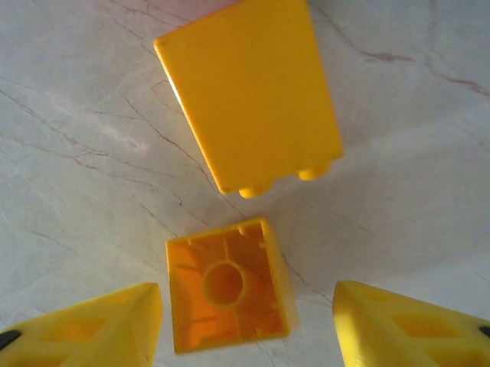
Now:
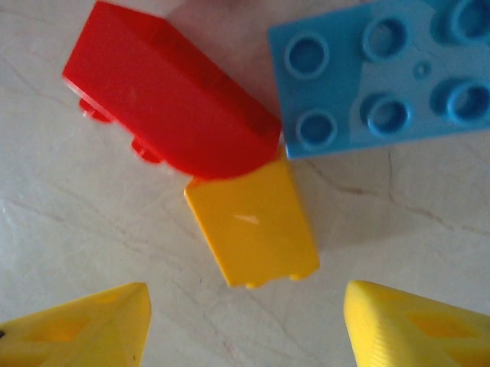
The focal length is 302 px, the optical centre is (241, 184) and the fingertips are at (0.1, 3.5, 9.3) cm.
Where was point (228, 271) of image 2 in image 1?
[218, 169]
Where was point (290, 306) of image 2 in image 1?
[294, 229]
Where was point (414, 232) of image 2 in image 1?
[454, 115]
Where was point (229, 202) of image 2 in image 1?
[220, 56]
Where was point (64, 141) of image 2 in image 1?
out of view
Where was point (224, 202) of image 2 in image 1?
[214, 56]
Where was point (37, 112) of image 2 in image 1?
out of view
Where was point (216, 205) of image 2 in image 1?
[202, 63]
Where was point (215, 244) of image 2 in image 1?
[200, 129]
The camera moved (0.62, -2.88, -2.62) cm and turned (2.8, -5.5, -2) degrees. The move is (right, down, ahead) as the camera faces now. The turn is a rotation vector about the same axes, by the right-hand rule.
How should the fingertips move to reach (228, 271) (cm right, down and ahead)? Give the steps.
Same point in image 1: (218, 169)
Lens distortion: small
Without the rotation = (218, 169) rotated by (-2.8, 5.5, 2) degrees = (247, 184)
Parallax in y = 184 - 271 = -87 px
Pixels from centre = 184 - 184 = 0 px
Depth = (focal length × move down - pixels from centre × move ahead) / parallax = (302 × (-2.88) - 0 × (-2.62)) / (-87) = (-869.76 - 0) / (-87) = -869.76 / (-87) = 10.0 cm
Right of the camera = (x - centre x) × depth / focal length = (228 - 241) × 10.0 / 302 = -0.4 cm
Down from the camera = (y - centre y) × depth / focal length = (271 - 184) × 10.0 / 302 = 2.9 cm
Offset = (right, down, depth) - fingertips = (-0.4, 2.9, 10.0) - (0.1, 3.5, 9.3) = (-0.5, -0.6, 0.7) cm
Between the fingers? maybe
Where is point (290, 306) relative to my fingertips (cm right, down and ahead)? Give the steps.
Same point in image 1: (294, 229)
Lens distortion: small
Without the rotation = (294, 229) rotated by (-2.8, 5.5, 2) degrees = (323, 248)
Parallax in y = 248 - 306 = -58 px
Pixels from centre = 248 - 184 = 64 px
Depth = (focal length × move down - pixels from centre × move ahead) / parallax = (302 × (-2.88) - 64 × (-2.62)) / (-58) = (-869.76 - (-167.68)) / (-58) = -702.08 / (-58) = 12.1 cm
Right of the camera = (x - centre x) × depth / focal length = (290 - 241) × 12.1 / 302 = 2.0 cm
Down from the camera = (y - centre y) × depth / focal length = (306 - 184) × 12.1 / 302 = 4.9 cm
Offset = (right, down, depth) - fingertips = (2.0, 4.9, 12.1) - (0.1, 3.5, 9.3) = (1.9, 1.4, 2.8) cm
Between the fingers? no
